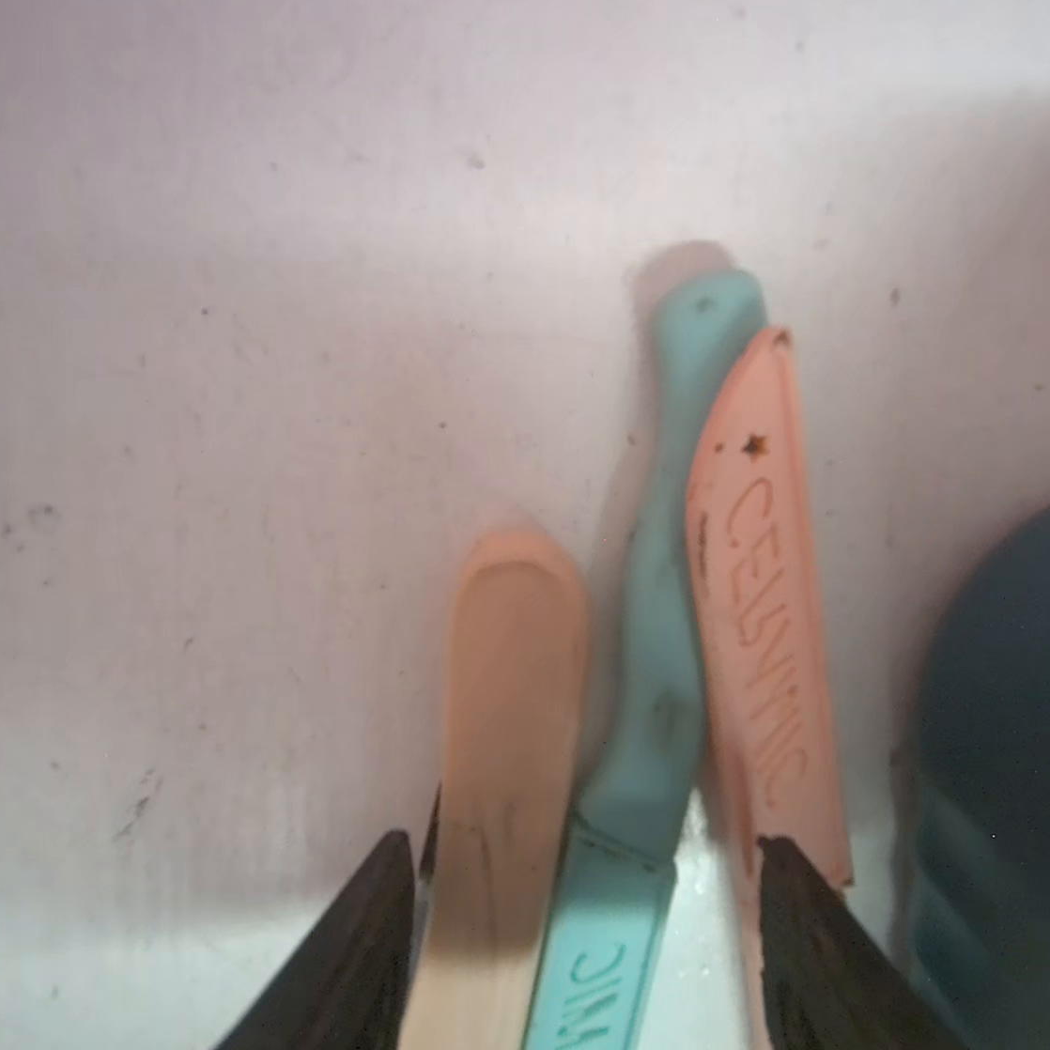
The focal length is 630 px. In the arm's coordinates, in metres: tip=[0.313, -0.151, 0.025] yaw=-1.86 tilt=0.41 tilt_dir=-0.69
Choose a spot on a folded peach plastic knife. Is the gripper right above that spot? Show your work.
Folded peach plastic knife: pixel (514, 703)
Going straight down, the gripper lands at: (571, 846)
Gap right in the picture ≈ -0.009 m
Gap up in the picture ≈ 0.023 m
Picture right, in the arm's axes = (cos(yaw), sin(yaw)) = (cos(-1.86), sin(-1.86)) = (-0.285, -0.958)
Picture up, in the arm's axes = (-sin(yaw), cos(yaw)) = (0.958, -0.285)
Move = gap right × picture right + gap up × picture up = -0.009 × (-0.285, -0.958) + 0.023 × (0.958, -0.285) = (0.025, 0.002) m
Goal = tip + move = (0.313, -0.151) + (0.025, 0.002) = (0.338, -0.149) m
Distance to move = √(0.025² + 0.002²) = 0.025 m
Lined up (within 0.02 m)? 0.025 ≥ 0.02, so no
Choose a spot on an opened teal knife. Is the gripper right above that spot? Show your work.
Opened teal knife: pixel (660, 644)
Going straight down, the gripper lands at: (571, 846)
Gap right in the picture ≈ 0.014 m
Gap up in the picture ≈ 0.031 m
Picture right, in the arm's axes = (cos(yaw), sin(yaw)) = (cos(-1.86), sin(-1.86)) = (-0.285, -0.958)
Picture up, in the arm's axes = (-sin(yaw), cos(yaw)) = (0.958, -0.285)
Move = gap right × picture right + gap up × picture up = 0.014 × (-0.285, -0.958) + 0.031 × (0.958, -0.285) = (0.026, -0.022) m
Goal = tip + move = (0.313, -0.151) + (0.026, -0.022) = (0.339, -0.173) m
Distance to move = √(0.026² + (-0.022)²) = 0.034 m
Lined up (within 0.02 m)? 0.034 ≥ 0.02, so no
